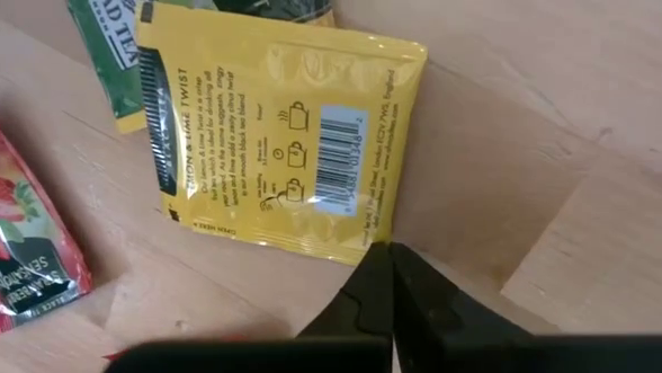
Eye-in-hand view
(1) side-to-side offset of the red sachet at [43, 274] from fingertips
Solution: Left: 12.5 centimeters.
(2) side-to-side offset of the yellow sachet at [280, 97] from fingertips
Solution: Left: 3.0 centimeters.
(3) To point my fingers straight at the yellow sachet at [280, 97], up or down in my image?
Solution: Up.
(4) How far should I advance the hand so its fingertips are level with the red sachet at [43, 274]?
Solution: About 1.9 centimeters.
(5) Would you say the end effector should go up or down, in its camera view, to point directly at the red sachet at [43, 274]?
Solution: Down.
